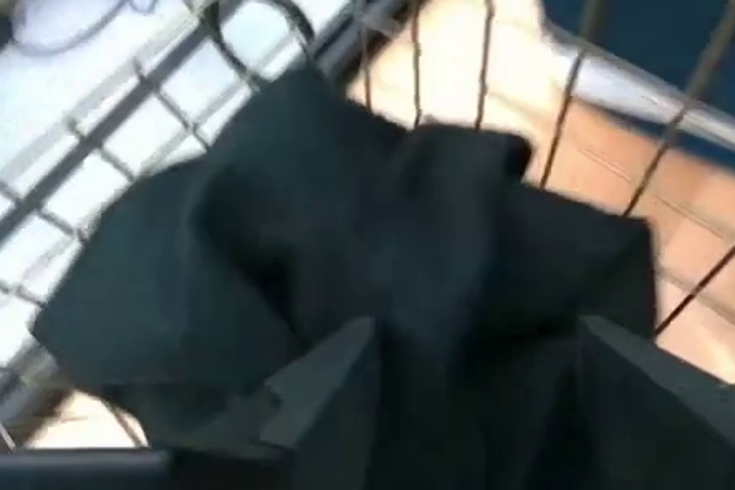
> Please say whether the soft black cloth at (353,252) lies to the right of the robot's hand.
no
